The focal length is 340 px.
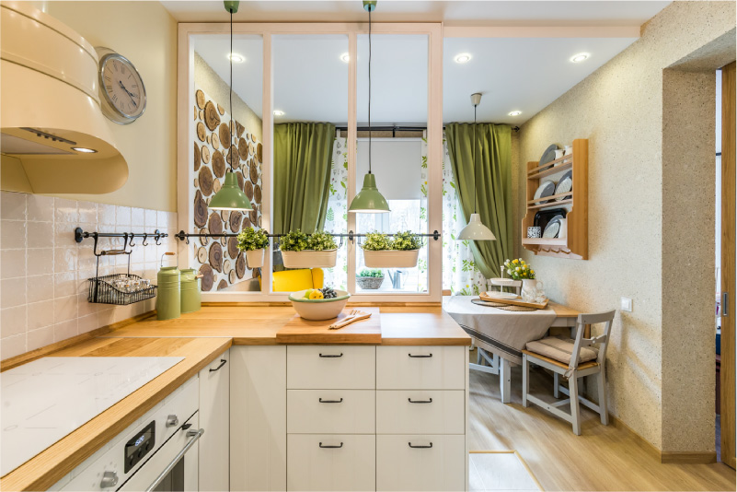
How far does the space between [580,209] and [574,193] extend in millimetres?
143

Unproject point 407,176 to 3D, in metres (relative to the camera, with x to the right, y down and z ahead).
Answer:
(0.49, -0.89, 4.29)

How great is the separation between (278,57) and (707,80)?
2.91 metres

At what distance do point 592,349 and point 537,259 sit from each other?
4.59ft

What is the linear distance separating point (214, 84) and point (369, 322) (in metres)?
2.53

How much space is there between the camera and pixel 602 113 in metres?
2.73

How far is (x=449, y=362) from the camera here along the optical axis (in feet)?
4.99

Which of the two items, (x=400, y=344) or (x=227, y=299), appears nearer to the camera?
(x=400, y=344)

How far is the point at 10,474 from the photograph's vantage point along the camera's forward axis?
0.66 m

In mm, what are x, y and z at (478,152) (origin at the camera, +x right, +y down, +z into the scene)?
(1358, -1149, 4141)

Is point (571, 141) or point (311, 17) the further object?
point (571, 141)

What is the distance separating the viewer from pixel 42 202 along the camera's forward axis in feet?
4.22

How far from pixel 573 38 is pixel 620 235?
143cm

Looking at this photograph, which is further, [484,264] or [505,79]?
[484,264]

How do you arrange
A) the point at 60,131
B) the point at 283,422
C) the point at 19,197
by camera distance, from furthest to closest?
the point at 283,422 > the point at 19,197 > the point at 60,131

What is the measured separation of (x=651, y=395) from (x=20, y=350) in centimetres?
331

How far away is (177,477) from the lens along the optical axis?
1151mm

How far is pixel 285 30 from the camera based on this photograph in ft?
7.15

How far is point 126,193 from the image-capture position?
171 centimetres

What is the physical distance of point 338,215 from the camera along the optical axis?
4.31 m

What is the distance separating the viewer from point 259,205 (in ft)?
13.1

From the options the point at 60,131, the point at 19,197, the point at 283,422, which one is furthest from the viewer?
the point at 283,422

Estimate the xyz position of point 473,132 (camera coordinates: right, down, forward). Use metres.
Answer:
(1.29, -1.39, 4.13)
